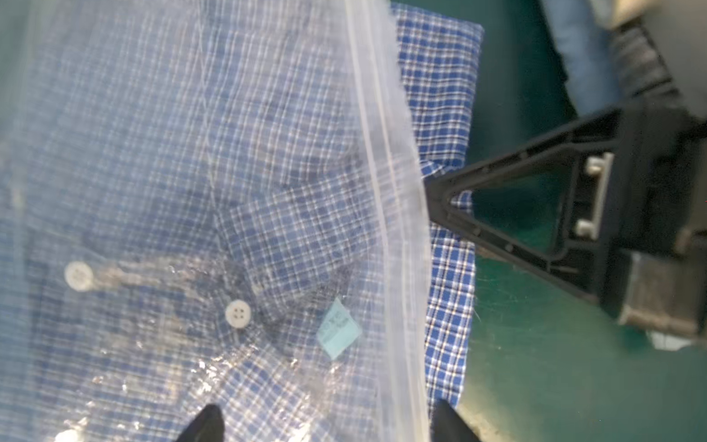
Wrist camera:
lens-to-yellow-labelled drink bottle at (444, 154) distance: No yellow-labelled drink bottle in this image.
